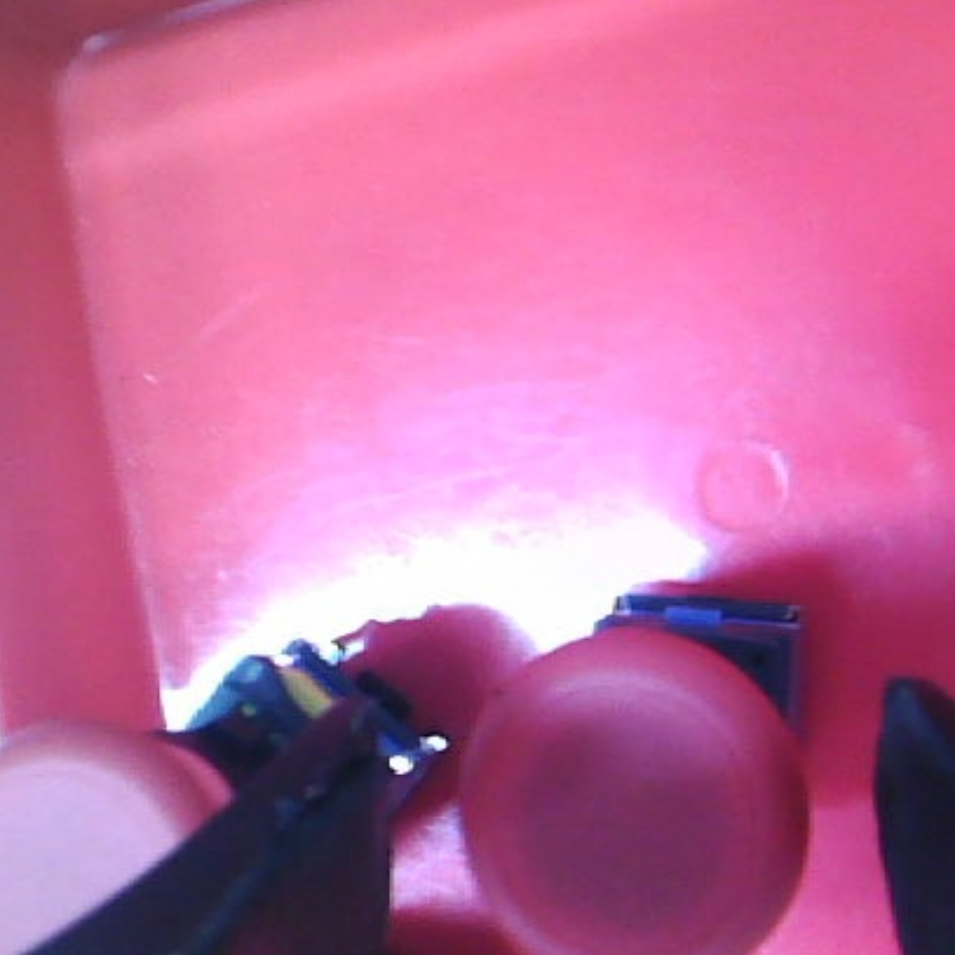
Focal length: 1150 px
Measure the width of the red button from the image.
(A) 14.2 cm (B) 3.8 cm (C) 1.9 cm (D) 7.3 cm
B
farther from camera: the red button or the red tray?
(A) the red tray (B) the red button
A
